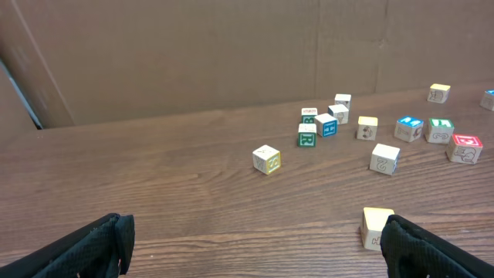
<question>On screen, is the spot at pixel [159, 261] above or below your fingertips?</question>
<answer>below</answer>
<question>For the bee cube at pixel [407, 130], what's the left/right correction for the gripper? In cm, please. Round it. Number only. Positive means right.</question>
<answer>26</answer>
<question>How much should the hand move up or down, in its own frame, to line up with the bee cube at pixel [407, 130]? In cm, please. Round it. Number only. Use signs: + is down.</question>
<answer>10</answer>
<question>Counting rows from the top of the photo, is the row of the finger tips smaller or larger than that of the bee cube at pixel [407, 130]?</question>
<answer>larger</answer>
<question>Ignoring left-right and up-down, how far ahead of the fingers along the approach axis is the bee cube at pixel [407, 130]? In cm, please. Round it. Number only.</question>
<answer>31</answer>
